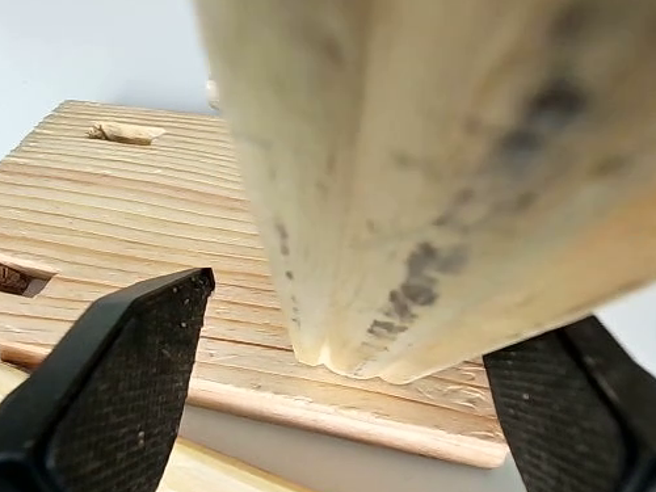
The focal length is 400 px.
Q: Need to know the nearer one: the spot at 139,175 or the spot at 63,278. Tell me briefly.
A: Should be the spot at 63,278.
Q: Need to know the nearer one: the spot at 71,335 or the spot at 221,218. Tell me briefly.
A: Should be the spot at 71,335.
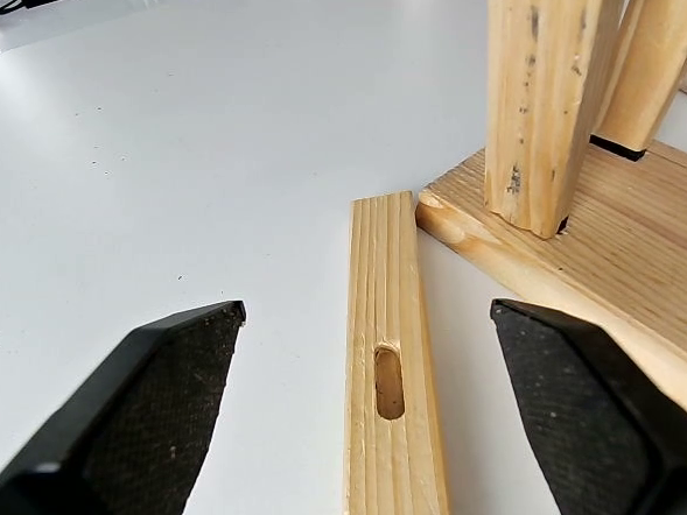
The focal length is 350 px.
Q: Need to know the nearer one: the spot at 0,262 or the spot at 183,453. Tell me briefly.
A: Should be the spot at 183,453.
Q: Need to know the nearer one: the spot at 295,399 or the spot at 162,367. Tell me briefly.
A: Should be the spot at 162,367.
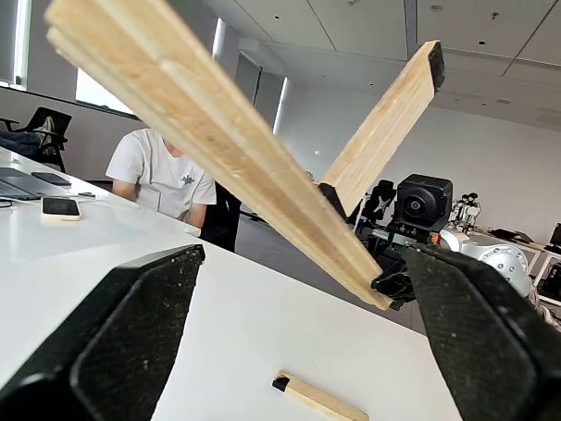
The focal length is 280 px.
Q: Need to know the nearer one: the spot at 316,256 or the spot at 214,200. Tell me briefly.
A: Should be the spot at 316,256.
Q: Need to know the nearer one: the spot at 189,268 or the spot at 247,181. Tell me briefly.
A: Should be the spot at 189,268.
